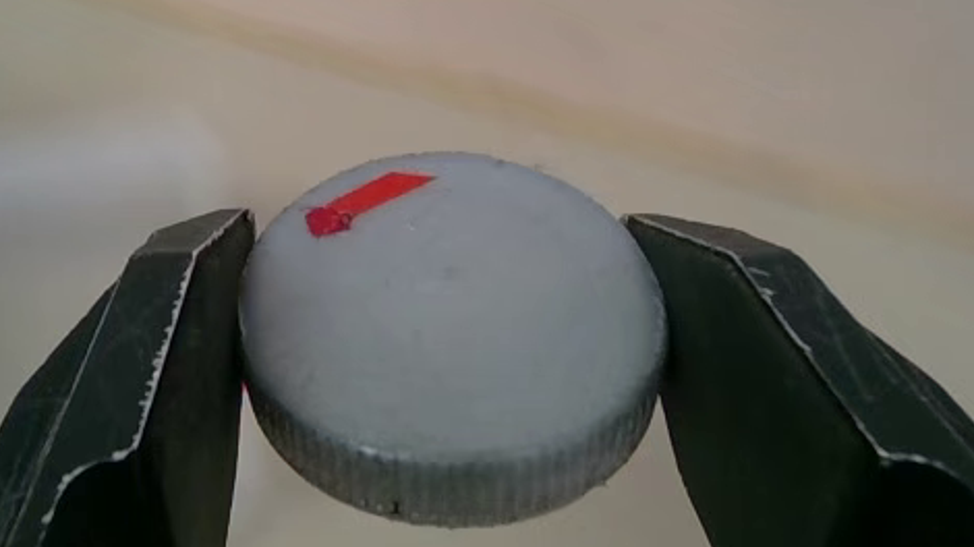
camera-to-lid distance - 84 millimeters
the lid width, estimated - 44 millimeters
